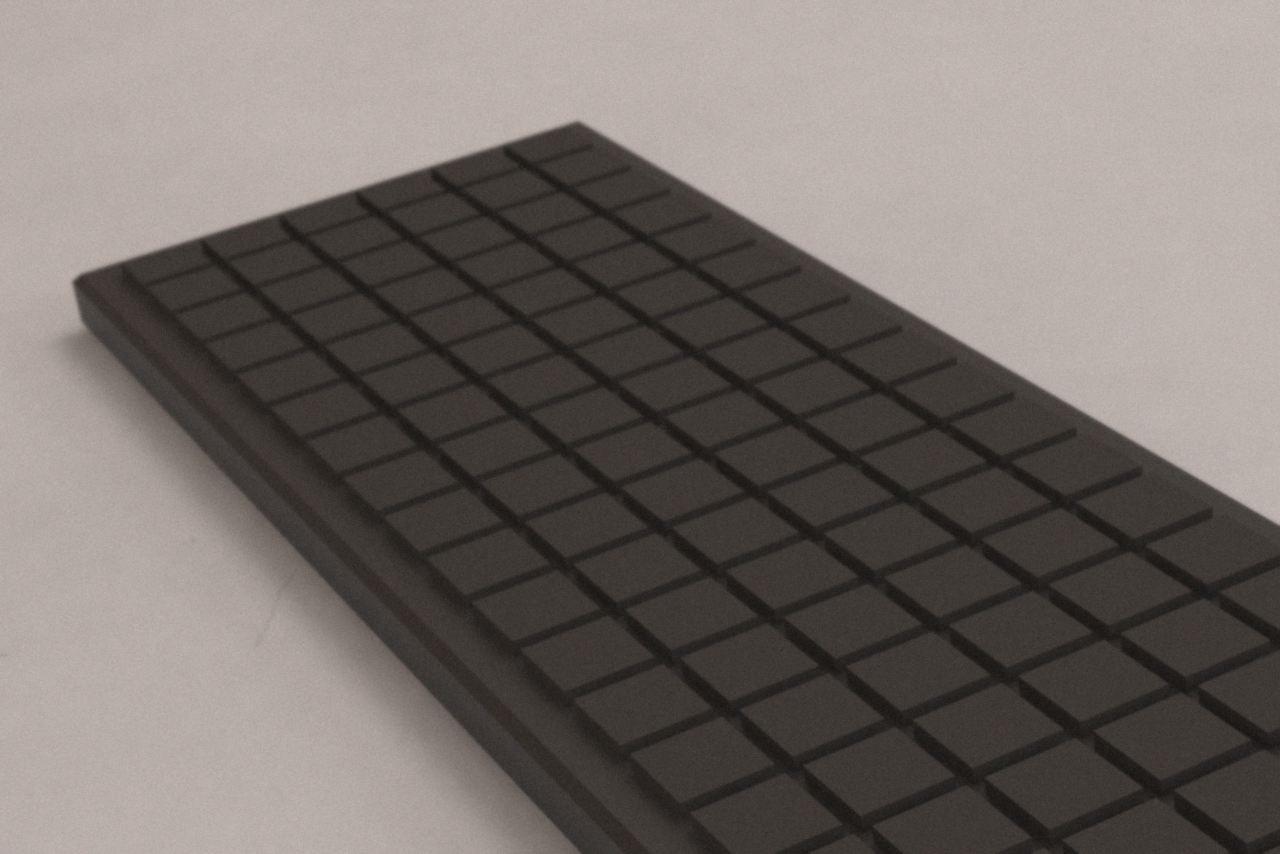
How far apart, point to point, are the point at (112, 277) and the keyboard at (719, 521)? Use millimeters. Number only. 199
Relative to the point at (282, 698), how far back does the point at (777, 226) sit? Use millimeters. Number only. 155
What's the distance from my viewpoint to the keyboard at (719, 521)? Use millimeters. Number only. 473
